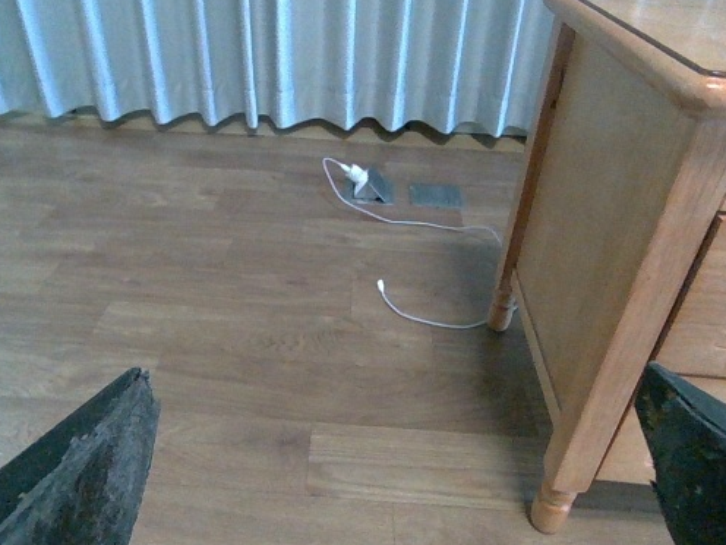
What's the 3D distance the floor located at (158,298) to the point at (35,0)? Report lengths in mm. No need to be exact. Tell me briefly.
About 1015 mm.

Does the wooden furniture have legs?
Yes, short rounded ones

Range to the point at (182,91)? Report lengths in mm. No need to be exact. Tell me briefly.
Somewhere near 1641 mm.

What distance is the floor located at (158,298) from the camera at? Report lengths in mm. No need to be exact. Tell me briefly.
It's roughly 1011 mm from the lens.

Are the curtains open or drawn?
Drawn closed

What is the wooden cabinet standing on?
The wooden cabinet is standing on the wood-look floor.

